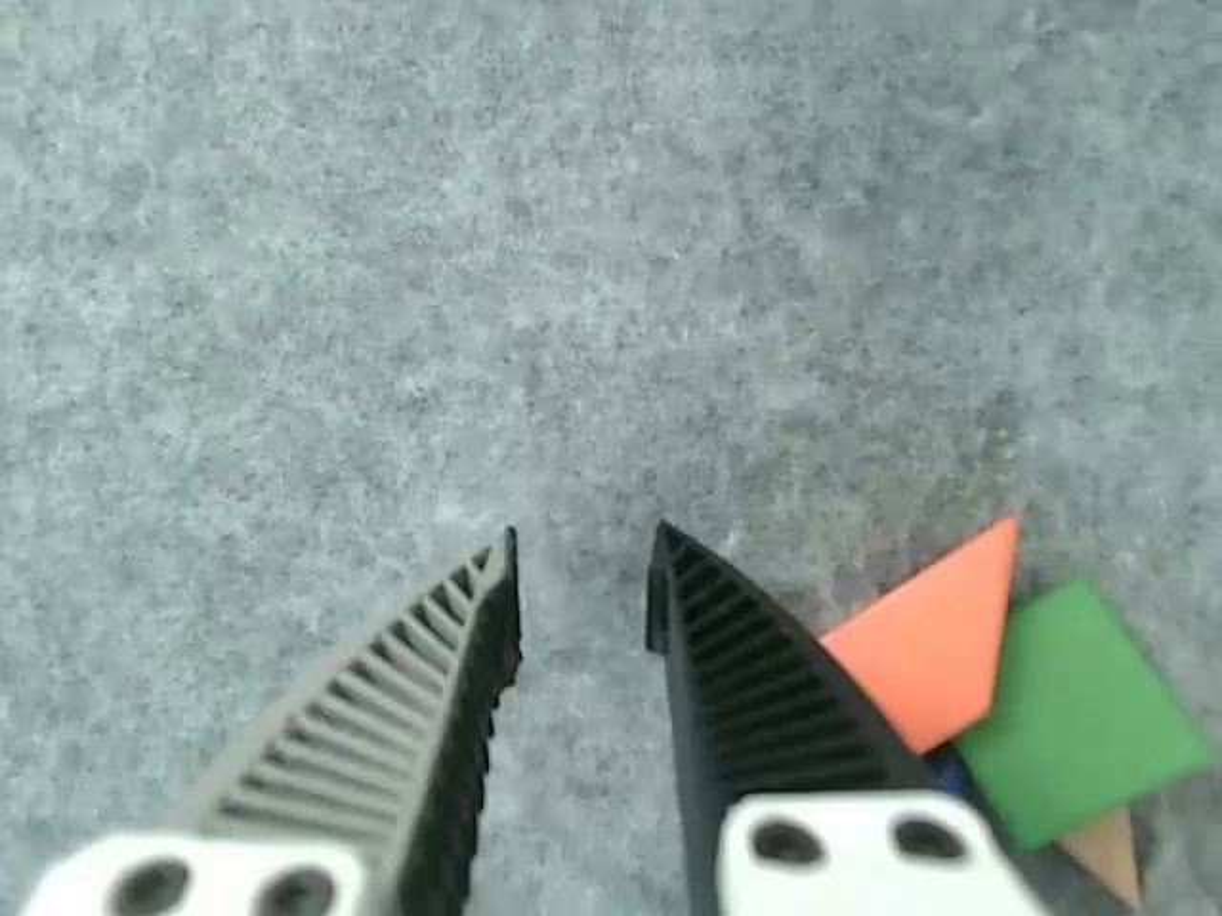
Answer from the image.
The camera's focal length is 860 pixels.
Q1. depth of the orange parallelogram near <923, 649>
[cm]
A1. ~14.9 cm

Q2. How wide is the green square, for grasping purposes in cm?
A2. ~3.4 cm

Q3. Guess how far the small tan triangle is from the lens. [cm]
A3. ~15.2 cm

